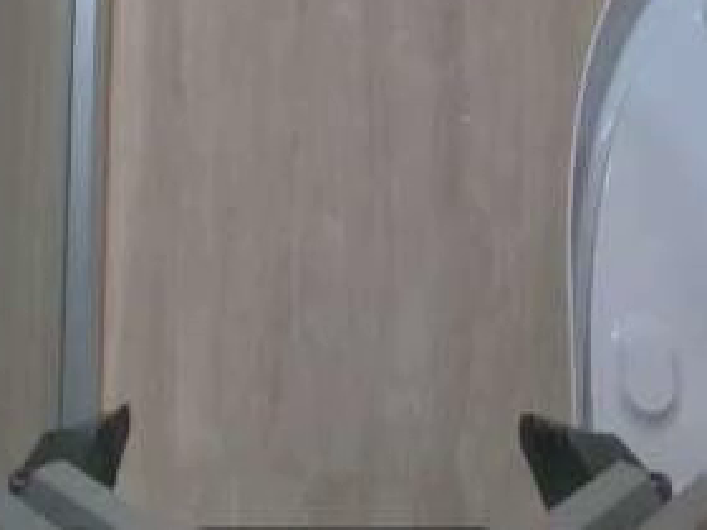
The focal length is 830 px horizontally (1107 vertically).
Operator: Let me know the depth of pixel (647, 89). Use cm. A rough figure will do. Format: JSON
Robot: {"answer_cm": 55}
Operator: Determine the distance from pixel (215, 503) to pixel (294, 117). Use cm. A rough figure will do. Format: JSON
Robot: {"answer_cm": 29}
Operator: depth from camera for pixel (294, 117)
Use cm. A rough figure will do. Format: JSON
Robot: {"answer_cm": 80}
Operator: So is pixel (276, 220) further from the camera than 62 cm, would you say? Format: JSON
Robot: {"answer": true}
Operator: What's the depth to pixel (215, 503)? Use cm. A rough figure will do. Format: JSON
Robot: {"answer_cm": 77}
Operator: What's the camera depth reading for pixel (117, 49)? Use cm. A rough figure will do. Format: JSON
Robot: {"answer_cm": 80}
